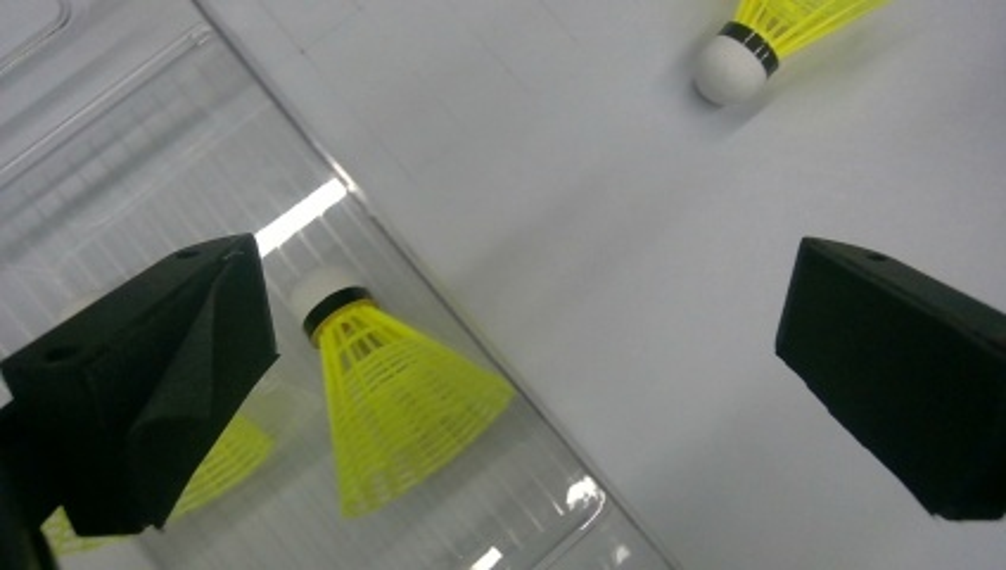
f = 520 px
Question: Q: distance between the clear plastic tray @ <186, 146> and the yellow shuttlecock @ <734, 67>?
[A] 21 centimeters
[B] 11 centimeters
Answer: A

